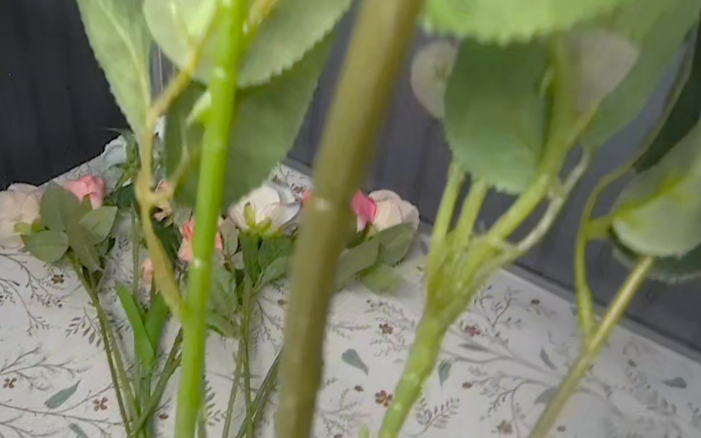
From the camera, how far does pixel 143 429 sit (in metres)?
0.46

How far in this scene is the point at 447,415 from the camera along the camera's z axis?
532mm

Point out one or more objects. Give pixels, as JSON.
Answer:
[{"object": "olive-green flower stem", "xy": [324, 240]}]

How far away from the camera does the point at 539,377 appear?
583mm

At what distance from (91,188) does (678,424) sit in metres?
0.64

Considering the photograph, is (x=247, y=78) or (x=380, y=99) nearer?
(x=380, y=99)

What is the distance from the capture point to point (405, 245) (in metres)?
0.65

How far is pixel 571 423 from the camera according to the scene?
0.55 meters

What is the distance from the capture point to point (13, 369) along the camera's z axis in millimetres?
493

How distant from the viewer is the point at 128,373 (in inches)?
20.16

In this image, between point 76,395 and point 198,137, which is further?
point 76,395

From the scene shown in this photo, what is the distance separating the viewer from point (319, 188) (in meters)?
0.07

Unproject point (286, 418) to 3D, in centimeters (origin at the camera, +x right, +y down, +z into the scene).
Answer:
(-0.9, 2.4, 7.2)

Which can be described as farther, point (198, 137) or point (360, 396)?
point (360, 396)

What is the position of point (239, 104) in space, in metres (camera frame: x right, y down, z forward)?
(-0.024, -0.023, 0.119)

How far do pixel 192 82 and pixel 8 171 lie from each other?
75.0 cm

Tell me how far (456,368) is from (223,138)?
0.51m

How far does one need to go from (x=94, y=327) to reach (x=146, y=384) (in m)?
0.10
